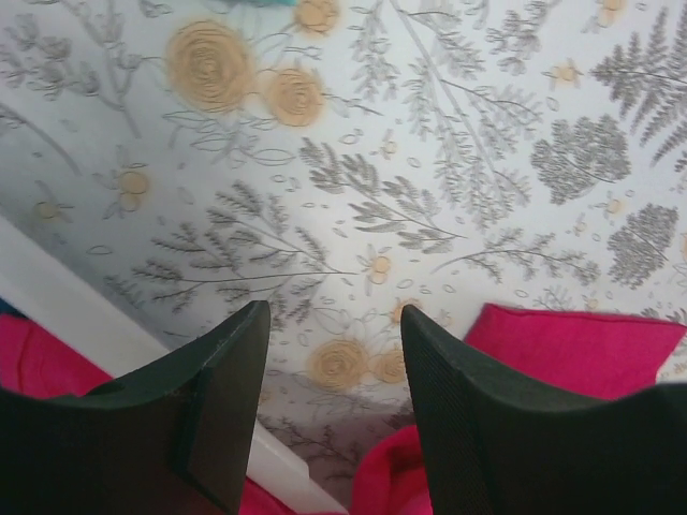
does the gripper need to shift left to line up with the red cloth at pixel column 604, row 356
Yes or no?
no

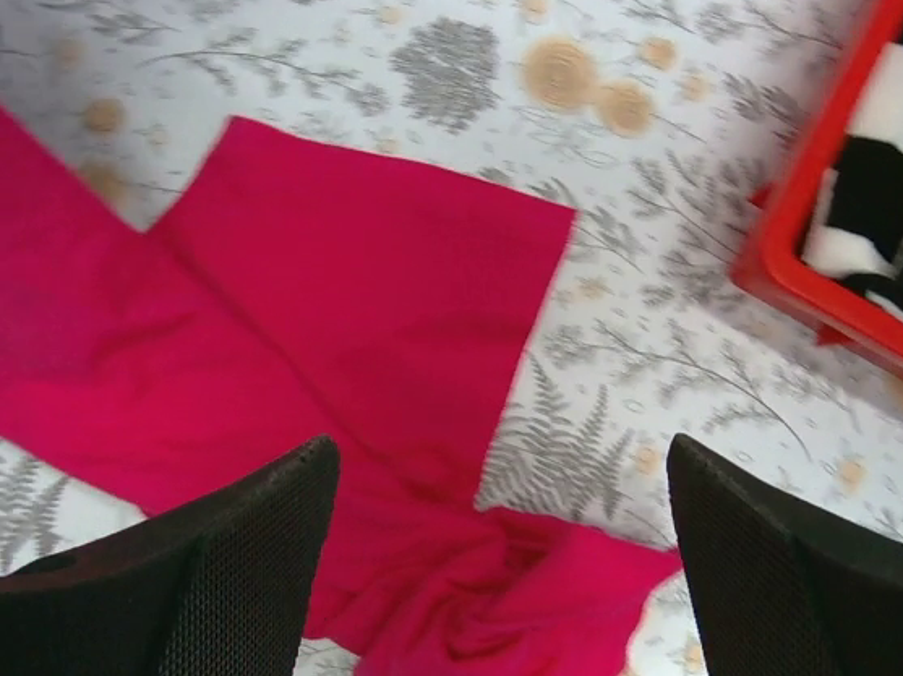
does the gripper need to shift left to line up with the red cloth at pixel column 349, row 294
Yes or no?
yes

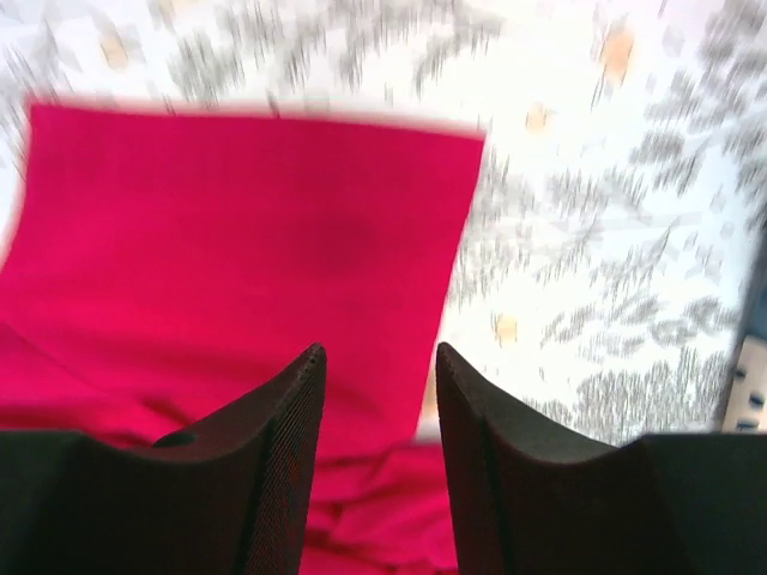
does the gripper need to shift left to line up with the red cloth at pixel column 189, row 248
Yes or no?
yes

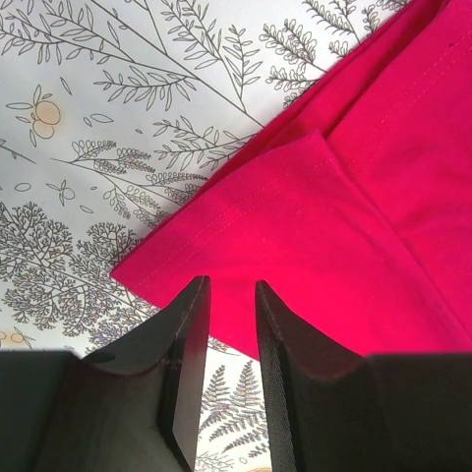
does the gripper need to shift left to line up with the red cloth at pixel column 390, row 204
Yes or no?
no

